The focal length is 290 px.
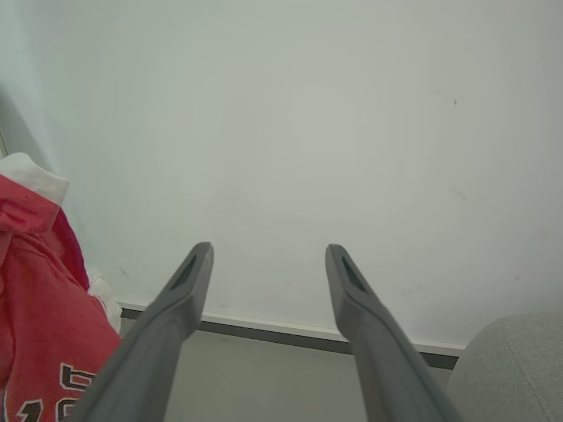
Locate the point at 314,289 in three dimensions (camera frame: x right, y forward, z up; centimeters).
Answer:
(8.2, 71.1, -19.8)

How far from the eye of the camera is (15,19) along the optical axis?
27.68 inches

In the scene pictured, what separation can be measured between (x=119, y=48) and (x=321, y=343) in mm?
869

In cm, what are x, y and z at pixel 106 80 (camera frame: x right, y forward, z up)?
(-41.8, 69.0, 31.3)

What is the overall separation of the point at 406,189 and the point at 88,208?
0.867 metres

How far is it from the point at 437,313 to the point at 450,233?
197mm

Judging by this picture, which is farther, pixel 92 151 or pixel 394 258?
pixel 92 151

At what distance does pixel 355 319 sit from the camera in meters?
0.080

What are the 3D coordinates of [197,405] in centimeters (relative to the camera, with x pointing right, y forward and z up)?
(-19.8, 63.0, -45.8)

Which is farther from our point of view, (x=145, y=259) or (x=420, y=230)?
(x=145, y=259)

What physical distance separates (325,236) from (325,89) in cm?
30.3

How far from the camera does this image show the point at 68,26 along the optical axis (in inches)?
26.37

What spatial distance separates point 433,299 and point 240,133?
563mm

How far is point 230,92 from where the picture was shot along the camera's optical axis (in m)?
0.617

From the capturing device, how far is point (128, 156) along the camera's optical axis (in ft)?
2.437

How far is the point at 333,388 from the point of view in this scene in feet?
2.115

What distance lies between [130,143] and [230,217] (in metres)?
0.316

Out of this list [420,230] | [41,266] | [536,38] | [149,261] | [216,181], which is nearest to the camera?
[41,266]

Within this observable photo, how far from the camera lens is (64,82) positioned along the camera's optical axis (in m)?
0.724

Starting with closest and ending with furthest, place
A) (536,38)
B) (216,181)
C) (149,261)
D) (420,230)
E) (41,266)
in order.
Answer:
(41,266), (536,38), (420,230), (216,181), (149,261)

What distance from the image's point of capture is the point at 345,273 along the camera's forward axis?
92 millimetres

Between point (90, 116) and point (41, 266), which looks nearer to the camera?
point (41, 266)

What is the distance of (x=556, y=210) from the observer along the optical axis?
513 millimetres
